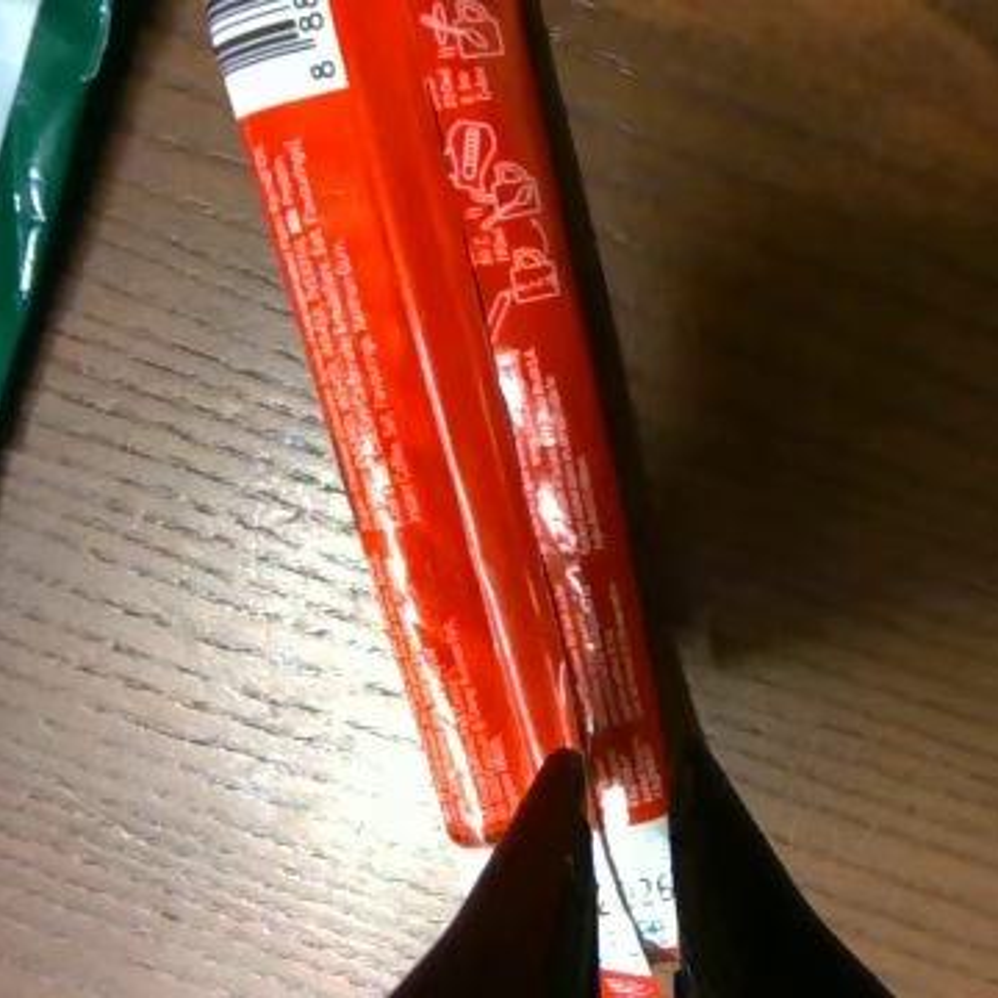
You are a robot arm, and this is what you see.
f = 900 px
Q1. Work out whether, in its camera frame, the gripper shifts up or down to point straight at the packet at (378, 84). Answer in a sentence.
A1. In my own camera frame, to point at the packet at (378, 84) I have to go up.

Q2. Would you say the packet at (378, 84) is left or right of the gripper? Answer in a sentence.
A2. To bring the tool in line with the packet at (378, 84), nudge it left.

